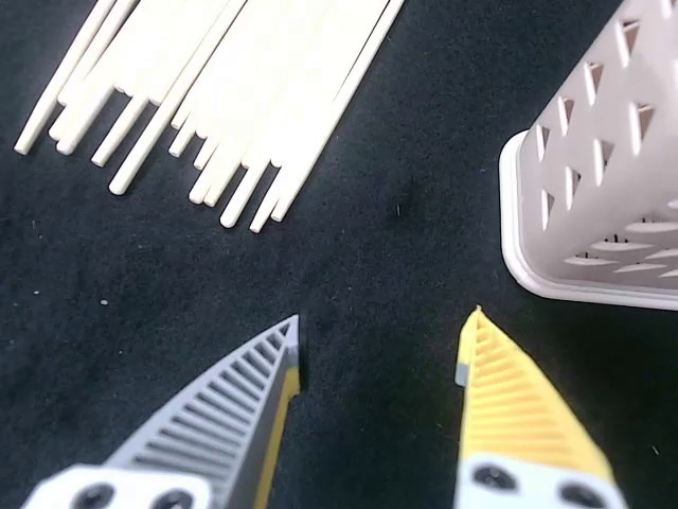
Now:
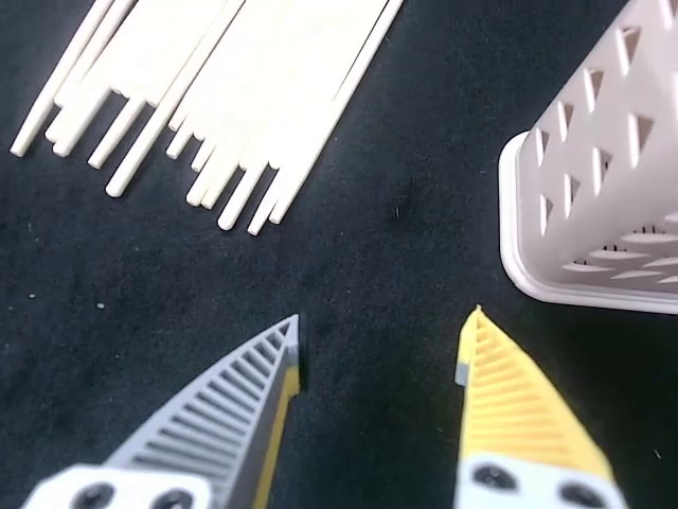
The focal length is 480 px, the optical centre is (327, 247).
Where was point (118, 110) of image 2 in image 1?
[121, 109]
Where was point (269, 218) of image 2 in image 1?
[271, 216]
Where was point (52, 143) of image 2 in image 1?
[55, 141]
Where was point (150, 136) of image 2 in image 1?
[153, 134]
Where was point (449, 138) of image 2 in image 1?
[450, 136]
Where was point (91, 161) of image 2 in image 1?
[94, 159]
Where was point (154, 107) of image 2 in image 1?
[156, 106]
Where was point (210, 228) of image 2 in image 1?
[212, 226]
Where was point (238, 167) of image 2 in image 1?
[240, 165]
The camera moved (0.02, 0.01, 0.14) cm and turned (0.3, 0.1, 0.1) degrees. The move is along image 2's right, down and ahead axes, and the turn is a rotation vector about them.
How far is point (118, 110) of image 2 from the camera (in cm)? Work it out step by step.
Match in image 1: (121, 109)
Lens distortion: small
Corrected for the turn = (121, 109) rotated by (-0.3, -0.1, -0.1) degrees = (120, 112)
Disparity in x = 120 - 118 = 2 px, too small to triangulate
Depth ~ 19.5 cm
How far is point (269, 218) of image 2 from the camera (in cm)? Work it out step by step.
Match in image 1: (271, 216)
Lens distortion: small
Corrected for the turn = (271, 216) rotated by (-0.3, -0.1, -0.1) degrees = (270, 219)
Disparity in x = 270 - 269 = 1 px, too small to triangulate
Depth ~ 18.4 cm
